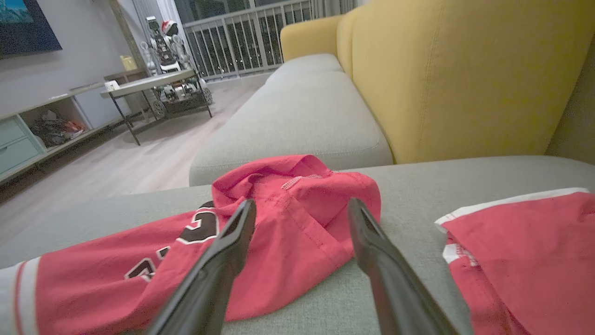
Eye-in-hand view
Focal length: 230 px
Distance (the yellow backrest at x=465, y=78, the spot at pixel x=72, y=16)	320.2 centimetres.
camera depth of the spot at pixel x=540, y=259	15.1 centimetres.
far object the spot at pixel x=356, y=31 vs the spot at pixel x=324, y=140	The spot at pixel x=356, y=31.
